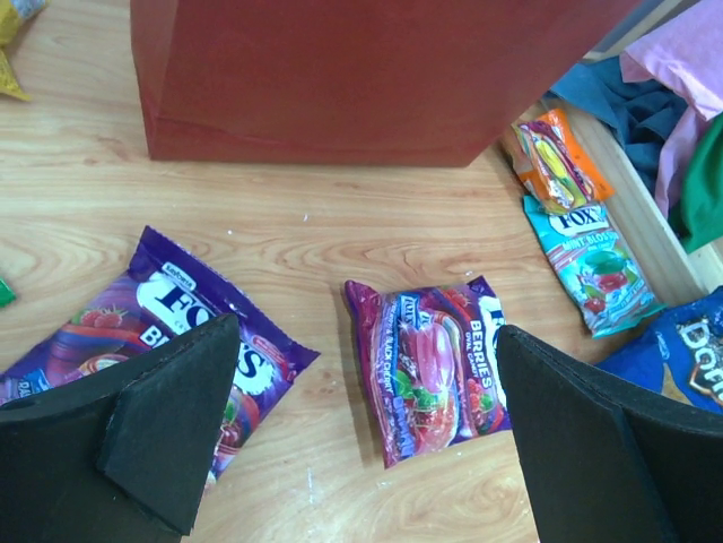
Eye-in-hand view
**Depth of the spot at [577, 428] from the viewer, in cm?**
around 9 centimetres

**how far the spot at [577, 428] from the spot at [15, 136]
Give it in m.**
around 0.36 metres

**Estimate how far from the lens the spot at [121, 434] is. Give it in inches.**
around 3 inches

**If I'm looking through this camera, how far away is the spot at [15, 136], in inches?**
around 11 inches

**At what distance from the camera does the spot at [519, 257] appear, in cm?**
around 47 centimetres

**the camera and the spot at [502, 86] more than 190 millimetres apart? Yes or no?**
yes

